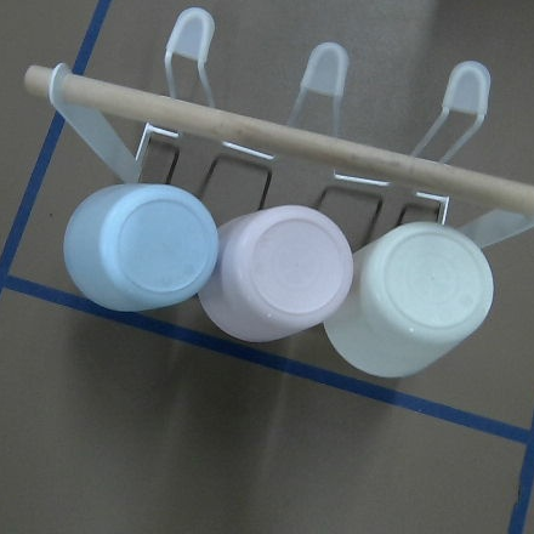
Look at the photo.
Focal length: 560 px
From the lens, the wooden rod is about 241 millimetres away.
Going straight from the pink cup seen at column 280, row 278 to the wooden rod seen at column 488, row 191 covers 97 millimetres.
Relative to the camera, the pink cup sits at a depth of 252 millimetres.
